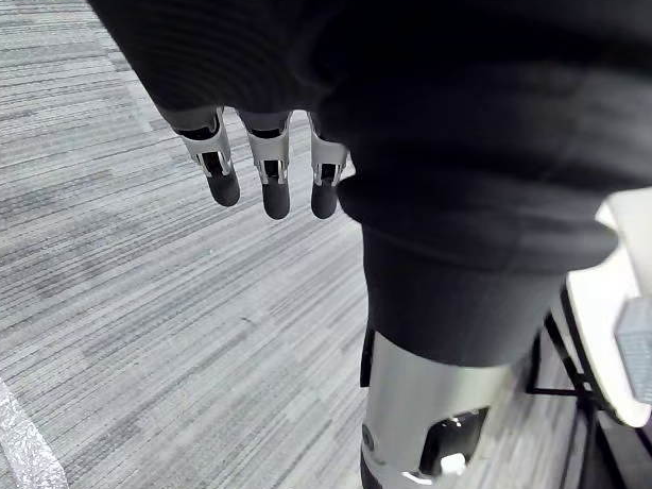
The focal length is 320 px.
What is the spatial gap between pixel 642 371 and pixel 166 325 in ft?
4.937

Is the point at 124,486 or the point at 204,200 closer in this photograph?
the point at 124,486

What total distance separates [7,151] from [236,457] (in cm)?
62.1

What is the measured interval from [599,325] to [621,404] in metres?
0.263

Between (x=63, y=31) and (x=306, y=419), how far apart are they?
0.865 m

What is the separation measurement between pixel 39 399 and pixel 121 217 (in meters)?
0.292

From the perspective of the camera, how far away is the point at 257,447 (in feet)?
1.970

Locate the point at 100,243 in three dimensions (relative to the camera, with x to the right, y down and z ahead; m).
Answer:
(-0.371, 0.000, 0.544)

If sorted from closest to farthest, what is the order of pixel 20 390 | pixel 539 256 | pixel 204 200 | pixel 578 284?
pixel 539 256 < pixel 20 390 < pixel 204 200 < pixel 578 284

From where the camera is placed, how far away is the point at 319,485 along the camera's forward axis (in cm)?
65.2

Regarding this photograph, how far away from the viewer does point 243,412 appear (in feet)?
1.975

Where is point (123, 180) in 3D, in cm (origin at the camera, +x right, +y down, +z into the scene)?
(-35.7, -11.2, 58.8)

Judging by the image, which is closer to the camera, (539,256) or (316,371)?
(539,256)

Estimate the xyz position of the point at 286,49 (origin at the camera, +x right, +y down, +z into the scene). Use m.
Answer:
(-0.007, -0.034, 0.058)

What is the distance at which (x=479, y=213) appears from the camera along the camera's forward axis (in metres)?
0.048

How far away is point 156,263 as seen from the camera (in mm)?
584

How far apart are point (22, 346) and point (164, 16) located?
595mm

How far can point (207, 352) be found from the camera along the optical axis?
59.3 centimetres

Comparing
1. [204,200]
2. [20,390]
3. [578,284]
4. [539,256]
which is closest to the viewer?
[539,256]

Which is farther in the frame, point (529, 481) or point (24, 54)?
point (529, 481)

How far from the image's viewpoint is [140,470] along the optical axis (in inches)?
19.53

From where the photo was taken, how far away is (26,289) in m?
0.478

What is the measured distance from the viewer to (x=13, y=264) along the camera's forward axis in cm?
47.8
